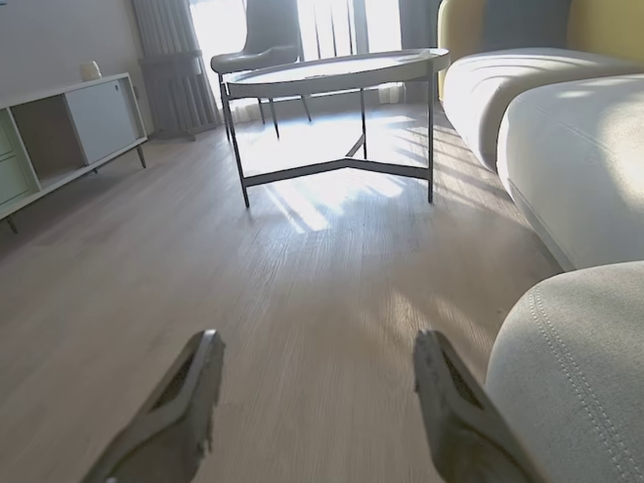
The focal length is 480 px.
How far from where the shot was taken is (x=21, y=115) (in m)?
2.14

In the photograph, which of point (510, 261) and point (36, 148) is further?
point (36, 148)

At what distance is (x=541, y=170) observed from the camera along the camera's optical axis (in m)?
1.18

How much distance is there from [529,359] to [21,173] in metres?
2.02

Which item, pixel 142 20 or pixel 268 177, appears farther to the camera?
pixel 142 20

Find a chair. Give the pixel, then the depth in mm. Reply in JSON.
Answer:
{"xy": [268, 22], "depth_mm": 3639}

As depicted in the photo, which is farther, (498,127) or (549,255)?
(498,127)

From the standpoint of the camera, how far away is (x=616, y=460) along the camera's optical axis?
0.31 meters

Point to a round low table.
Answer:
[341,66]

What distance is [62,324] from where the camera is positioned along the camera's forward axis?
1279 mm

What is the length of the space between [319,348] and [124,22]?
11.890 feet

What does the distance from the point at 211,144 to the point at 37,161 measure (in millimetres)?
1258

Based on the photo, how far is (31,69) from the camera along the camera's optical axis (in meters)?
2.67

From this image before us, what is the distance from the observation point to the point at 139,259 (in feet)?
5.30

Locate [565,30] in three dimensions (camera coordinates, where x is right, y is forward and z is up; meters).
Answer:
(1.328, 2.697, 1.148)

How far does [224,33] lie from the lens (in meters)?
4.02

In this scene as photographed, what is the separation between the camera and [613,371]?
356 mm

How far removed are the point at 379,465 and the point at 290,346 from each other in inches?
14.70

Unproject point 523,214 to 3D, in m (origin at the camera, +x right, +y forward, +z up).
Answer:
(0.618, 1.501, 0.080)
